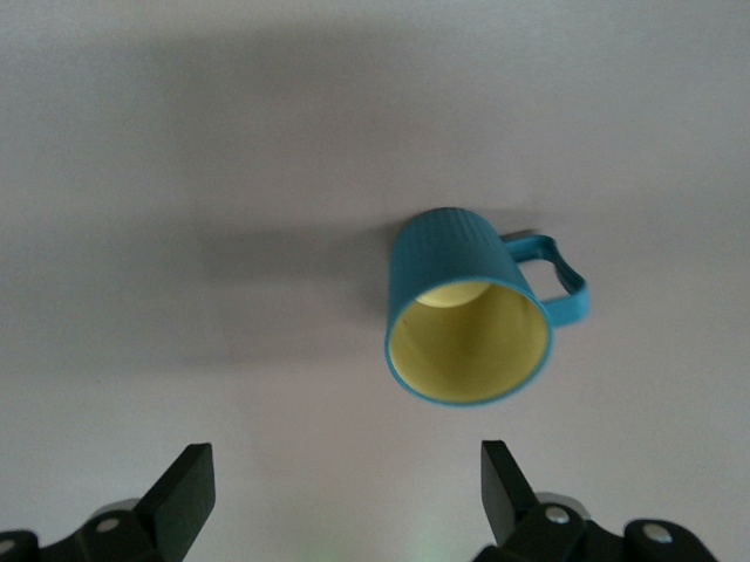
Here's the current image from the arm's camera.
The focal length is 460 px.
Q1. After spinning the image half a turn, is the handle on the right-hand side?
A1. no

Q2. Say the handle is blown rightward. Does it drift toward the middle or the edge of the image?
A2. the edge

